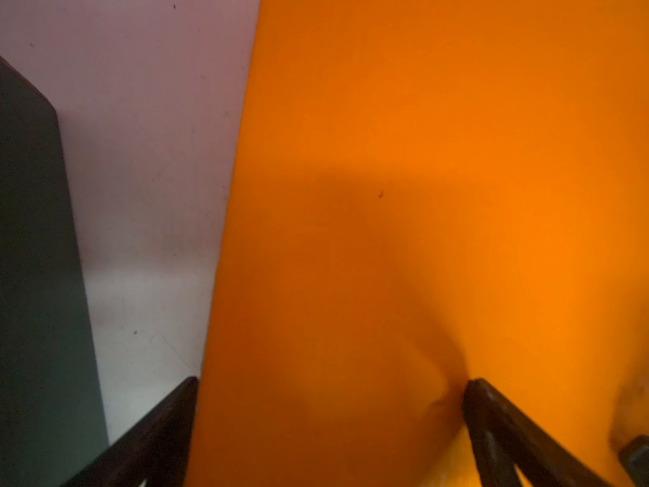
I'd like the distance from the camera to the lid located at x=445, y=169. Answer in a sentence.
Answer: Measured from the camera, the lid located at x=445, y=169 is 8.9 centimeters away.
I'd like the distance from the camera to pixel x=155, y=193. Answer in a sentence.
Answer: Measured from the camera, pixel x=155, y=193 is 16.2 centimeters away.
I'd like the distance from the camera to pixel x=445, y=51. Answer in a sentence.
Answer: Measured from the camera, pixel x=445, y=51 is 8.9 centimeters away.
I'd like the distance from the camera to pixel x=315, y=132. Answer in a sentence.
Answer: Measured from the camera, pixel x=315, y=132 is 7.9 centimeters away.
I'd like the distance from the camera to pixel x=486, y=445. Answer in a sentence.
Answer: Measured from the camera, pixel x=486, y=445 is 8.3 centimeters away.
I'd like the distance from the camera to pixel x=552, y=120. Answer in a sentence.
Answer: Measured from the camera, pixel x=552, y=120 is 10.1 centimeters away.
